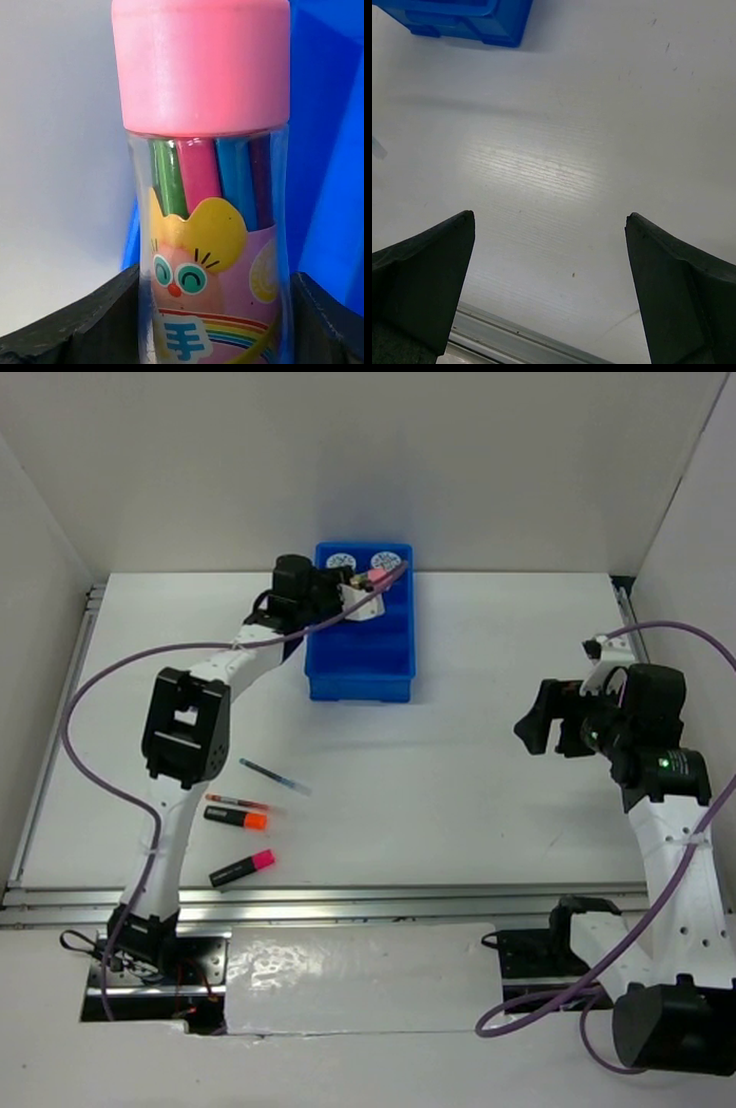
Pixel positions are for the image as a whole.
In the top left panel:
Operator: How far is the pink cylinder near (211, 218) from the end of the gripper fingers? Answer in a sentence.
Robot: The Euclidean distance from the gripper fingertips to the pink cylinder near (211, 218) is 5 centimeters.
